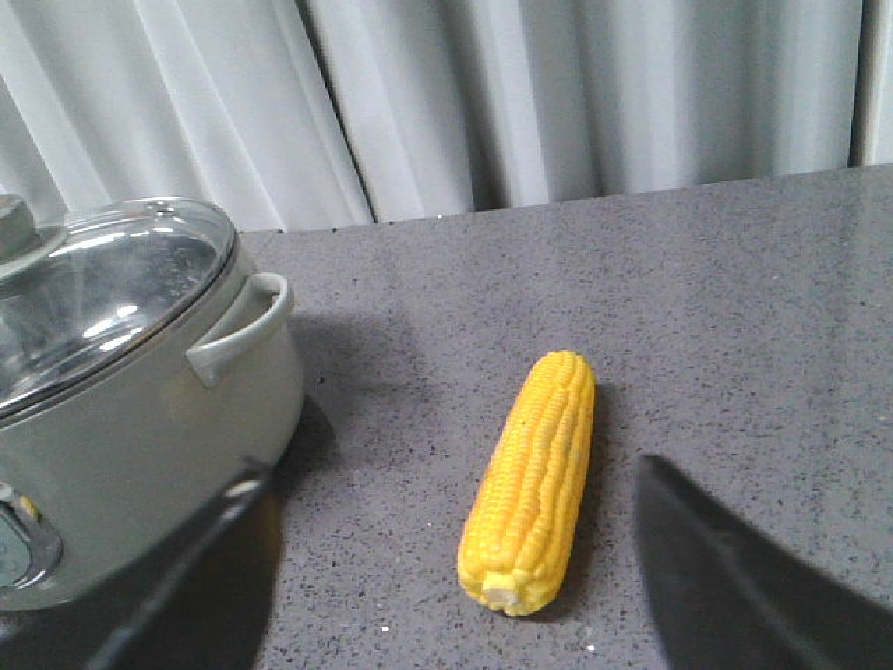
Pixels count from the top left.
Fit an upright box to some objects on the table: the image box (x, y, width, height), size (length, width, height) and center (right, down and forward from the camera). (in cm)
1. yellow corn cob: [458, 352, 138, 264]; [14.7, 4.4, 4.9]; [5.1, 7.2, 35.2] cm

